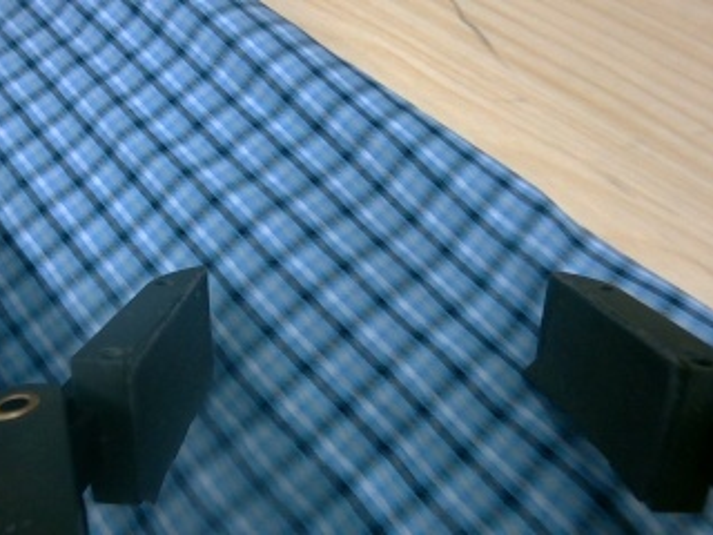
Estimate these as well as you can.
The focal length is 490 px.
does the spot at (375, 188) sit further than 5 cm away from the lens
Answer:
Yes
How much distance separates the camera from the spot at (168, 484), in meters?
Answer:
0.085 m
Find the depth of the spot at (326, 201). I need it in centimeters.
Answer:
11.9 cm
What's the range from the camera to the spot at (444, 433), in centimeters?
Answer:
10.2 cm
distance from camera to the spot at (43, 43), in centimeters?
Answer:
13.8 cm
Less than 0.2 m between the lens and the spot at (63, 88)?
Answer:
Yes
